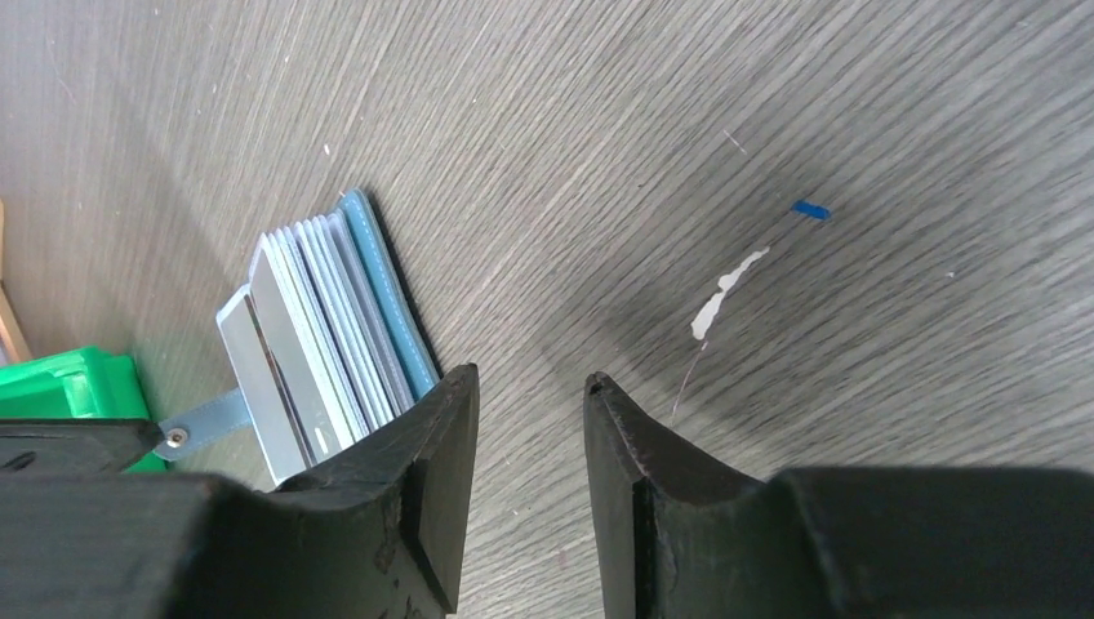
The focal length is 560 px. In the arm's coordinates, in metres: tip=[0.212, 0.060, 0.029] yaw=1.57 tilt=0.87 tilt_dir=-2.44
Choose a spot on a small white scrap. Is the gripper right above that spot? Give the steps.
Small white scrap: at (726, 280)
Where the gripper would land: (579, 360)
Error right in the picture ≈ 0.042 m
Error up in the picture ≈ 0.029 m
Picture right, in the arm's axes = (cos(yaw), sin(yaw)) = (cos(1.57), sin(1.57)) = (0.001, 1.000)
Picture up, in the arm's axes = (-sin(yaw), cos(yaw)) = (-1.000, 0.001)
Move = error right · picture right + error up · picture up = 0.042 · (0.001, 1.000) + 0.029 · (-1.000, 0.001) = (-0.029, 0.042) m
Goal = tip + move = (0.212, 0.060) + (-0.029, 0.042) = (0.183, 0.102) m
Distance to move = √((-0.029)² + 0.042²) = 0.051 m
Lined up (within 0.02 m)? 0.051 ≥ 0.02, so no
